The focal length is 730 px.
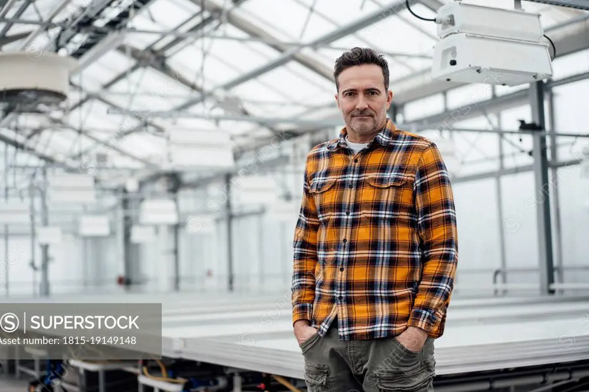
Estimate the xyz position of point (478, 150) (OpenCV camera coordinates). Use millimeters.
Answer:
(2819, -704, 11198)

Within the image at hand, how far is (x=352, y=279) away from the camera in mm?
1833

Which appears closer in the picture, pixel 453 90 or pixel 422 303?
pixel 422 303

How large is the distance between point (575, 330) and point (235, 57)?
9090 mm

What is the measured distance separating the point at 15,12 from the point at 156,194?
10.7 meters

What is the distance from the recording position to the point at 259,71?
468 inches

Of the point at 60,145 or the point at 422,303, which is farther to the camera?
the point at 60,145

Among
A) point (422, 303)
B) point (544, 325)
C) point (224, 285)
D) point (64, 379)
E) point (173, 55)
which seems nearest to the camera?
point (422, 303)

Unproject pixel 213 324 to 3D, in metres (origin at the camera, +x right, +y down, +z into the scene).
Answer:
(-0.54, 0.85, 4.83)

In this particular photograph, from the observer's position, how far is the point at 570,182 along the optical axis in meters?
9.55

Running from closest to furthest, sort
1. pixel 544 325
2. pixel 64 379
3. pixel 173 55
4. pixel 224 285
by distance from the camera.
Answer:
pixel 544 325 < pixel 64 379 < pixel 173 55 < pixel 224 285

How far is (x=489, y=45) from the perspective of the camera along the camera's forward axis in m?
3.56

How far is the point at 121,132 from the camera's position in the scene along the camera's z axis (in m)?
12.7

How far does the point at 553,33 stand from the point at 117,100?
9.31 m

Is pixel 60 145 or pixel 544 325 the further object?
pixel 60 145

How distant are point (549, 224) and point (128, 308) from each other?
5.58m

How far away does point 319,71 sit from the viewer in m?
11.9

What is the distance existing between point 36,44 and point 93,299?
4803mm

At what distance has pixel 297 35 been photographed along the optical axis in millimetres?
10795

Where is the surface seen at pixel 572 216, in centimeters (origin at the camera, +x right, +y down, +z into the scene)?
(364, 27, 958)

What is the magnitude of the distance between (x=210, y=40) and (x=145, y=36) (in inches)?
59.6

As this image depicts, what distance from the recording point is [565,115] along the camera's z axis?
31.7 feet

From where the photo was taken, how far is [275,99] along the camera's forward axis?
13091 millimetres
